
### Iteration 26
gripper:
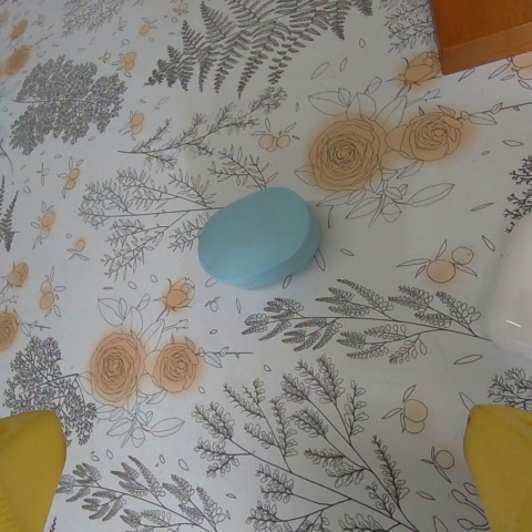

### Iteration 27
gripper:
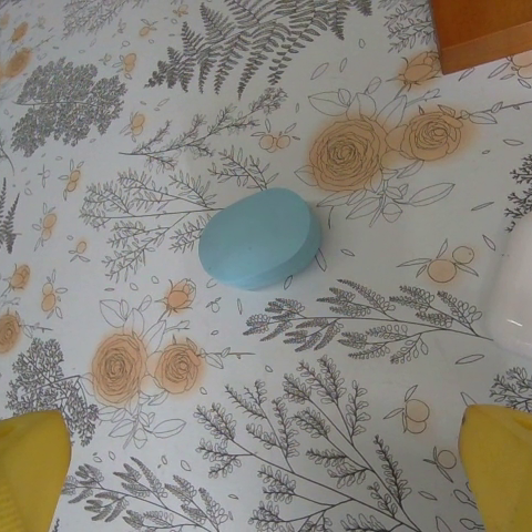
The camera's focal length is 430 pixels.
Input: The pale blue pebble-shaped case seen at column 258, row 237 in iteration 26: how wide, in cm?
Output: 6.0 cm.
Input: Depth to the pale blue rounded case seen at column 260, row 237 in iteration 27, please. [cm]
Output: 20.1 cm.
